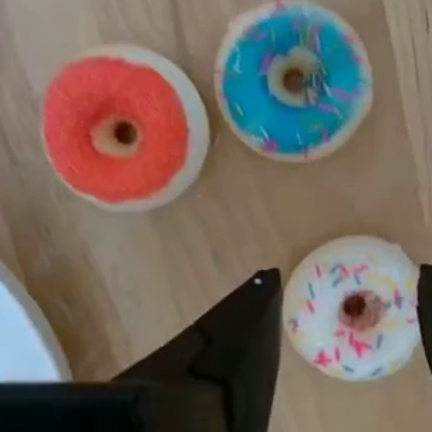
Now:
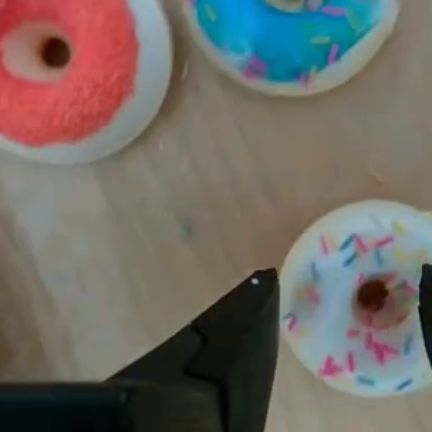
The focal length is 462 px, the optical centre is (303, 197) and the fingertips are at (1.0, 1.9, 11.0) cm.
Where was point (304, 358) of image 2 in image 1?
[303, 352]
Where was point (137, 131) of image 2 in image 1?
[183, 189]
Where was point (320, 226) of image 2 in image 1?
[315, 255]
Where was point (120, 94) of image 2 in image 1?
[174, 166]
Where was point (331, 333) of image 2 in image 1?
[323, 333]
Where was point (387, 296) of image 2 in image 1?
[365, 307]
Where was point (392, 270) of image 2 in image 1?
[368, 289]
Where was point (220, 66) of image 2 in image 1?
[245, 142]
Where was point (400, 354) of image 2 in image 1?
[373, 349]
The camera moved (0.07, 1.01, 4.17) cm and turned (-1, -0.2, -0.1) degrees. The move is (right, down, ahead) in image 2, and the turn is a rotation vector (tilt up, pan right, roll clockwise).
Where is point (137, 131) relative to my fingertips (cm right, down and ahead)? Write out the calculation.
Match in image 1: (183, 189)
Lens distortion: small
With the camera's turn undone = (183, 189) rotated by (1, 0.2, 0.1) degrees = (185, 181)
Parallax in y = 181 - 131 = 50 px
Pixels from centre = 181 - 197 = -16 px
Depth = (focal length · move down - pixels from centre · move ahead) / parallax = (462 · 1.01 - (-16) · 4.17) / 50 = (466.62 - (-66.72)) / 50 = 533.34 / 50 = 10.7 cm
Right of the camera = (x - centre x) · depth / focal length = (137 - 303) · 10.7 / 462 = -3.8 cm
Down from the camera = (y - centre y) · depth / focal length = (131 - 197) · 10.7 / 462 = -1.5 cm
From the fingertips = (right, down, depth) - fingertips = (-3.8, -1.5, 10.7) - (1.0, 1.9, 11.0) = (-4.8, -3.4, -0.3) cm
Between the fingers? no
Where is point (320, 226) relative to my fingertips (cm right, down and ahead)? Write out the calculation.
Match in image 1: (315, 255)
Lens distortion: small
With the camera's turn undone = (315, 255) rotated by (1, 0.2, 0.1) degrees = (316, 247)
Parallax in y = 247 - 226 = 21 px
Pixels from centre = 247 - 197 = 50 px
Depth = (focal length · move down - pixels from centre · move ahead) / parallax = (462 · 1.01 - 50 · 4.17) / 21 = (466.62 - 208.5) / 21 = 258.12 / 21 = 12.3 cm
Right of the camera = (x - centre x) · depth / focal length = (320 - 303) · 12.3 / 462 = 0.5 cm
Down from the camera = (y - centre y) · depth / focal length = (226 - 197) · 12.3 / 462 = 0.8 cm
From the fingertips = (right, down, depth) - fingertips = (0.5, 0.8, 12.3) - (1.0, 1.9, 11.0) = (-0.5, -1.1, 1.3) cm
Between the fingers? no
